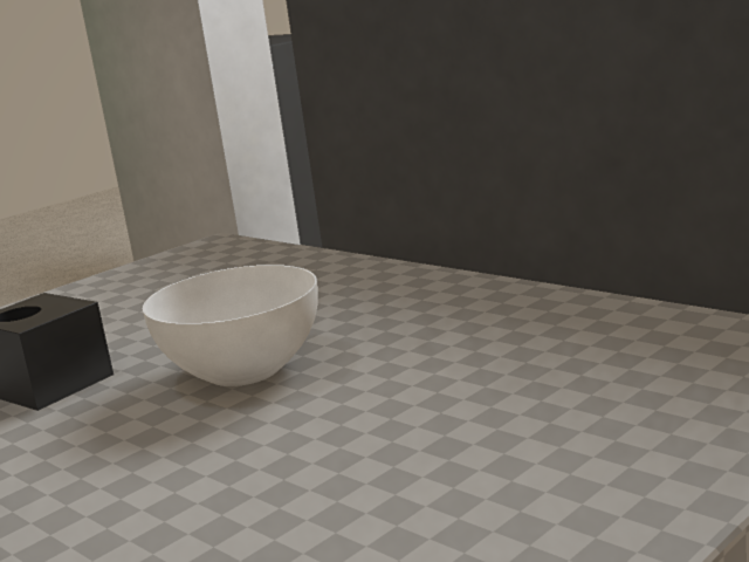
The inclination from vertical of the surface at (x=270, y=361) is 39 degrees.
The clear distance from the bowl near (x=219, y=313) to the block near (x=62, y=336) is 4.5 centimeters.
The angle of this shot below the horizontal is 18 degrees.
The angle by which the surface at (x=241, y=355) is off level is 65 degrees.
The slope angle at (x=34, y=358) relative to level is 90 degrees.
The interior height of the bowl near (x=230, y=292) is 5.9 centimeters.
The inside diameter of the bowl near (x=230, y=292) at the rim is 12.4 centimeters.
